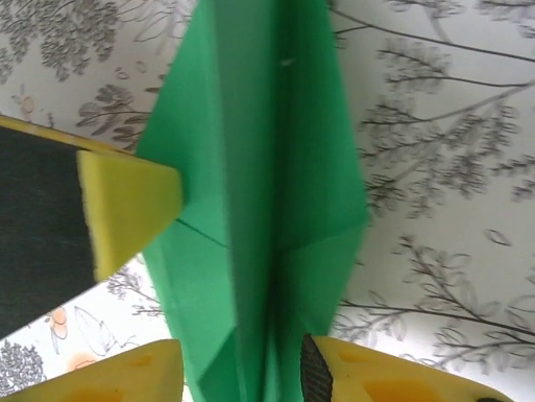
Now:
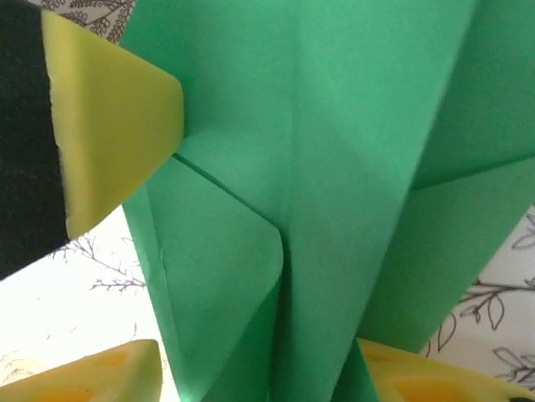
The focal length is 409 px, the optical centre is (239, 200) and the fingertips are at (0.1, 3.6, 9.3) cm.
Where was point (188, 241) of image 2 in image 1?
[191, 281]
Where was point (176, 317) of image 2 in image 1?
[186, 336]
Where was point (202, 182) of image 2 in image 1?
[197, 236]
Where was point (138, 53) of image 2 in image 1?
[147, 157]
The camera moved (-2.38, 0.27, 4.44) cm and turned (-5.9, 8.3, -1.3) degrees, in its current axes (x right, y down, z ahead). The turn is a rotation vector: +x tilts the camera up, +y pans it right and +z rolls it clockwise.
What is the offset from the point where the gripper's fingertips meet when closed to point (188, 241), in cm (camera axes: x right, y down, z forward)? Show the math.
In image 1: (191, 281)
Lens distortion: small
With the camera's turn undone = (191, 281) rotated by (5.9, -8.3, 1.3) degrees = (129, 238)
Shift in x = 129 - 188 = -59 px
Pixels from centre = 129 - 239 = -110 px
Depth = (focal length × move right - pixels from centre × move ahead) / shift = (409 × (-2.38) - (-110) × 4.44) / (-59) = (-973.42 - (-488.4)) / (-59) = -485.02 / (-59) = 8.2 cm
Right of the camera = (x - centre x) × depth / focal length = (188 - 239) × 8.2 / 409 = -1.0 cm
Down from the camera = (y - centre y) × depth / focal length = (241 - 200) × 8.2 / 409 = 0.8 cm
Offset = (right, down, depth) - fingertips = (-1.0, 0.8, 8.2) - (0.1, 3.6, 9.3) = (-1.1, -2.8, -1.1) cm
Between the fingers? no
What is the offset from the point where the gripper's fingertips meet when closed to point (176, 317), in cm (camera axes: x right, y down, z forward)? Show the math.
In image 1: (186, 336)
Lens distortion: small
With the camera's turn undone = (186, 336) rotated by (5.9, -8.3, 1.3) degrees = (124, 292)
Shift in x = 124 - 176 = -52 px
Pixels from centre = 124 - 239 = -115 px
Depth = (focal length × move right - pixels from centre × move ahead) / shift = (409 × (-2.38) - (-115) × 4.44) / (-52) = (-973.42 - (-510.6)) / (-52) = -462.82 / (-52) = 8.9 cm
Right of the camera = (x - centre x) × depth / focal length = (176 - 239) × 8.9 / 409 = -1.4 cm
Down from the camera = (y - centre y) × depth / focal length = (317 - 200) × 8.9 / 409 = 2.5 cm
Offset = (right, down, depth) - fingertips = (-1.4, 2.5, 8.9) - (0.1, 3.6, 9.3) = (-1.5, -1.1, -0.4) cm
Between the fingers? maybe
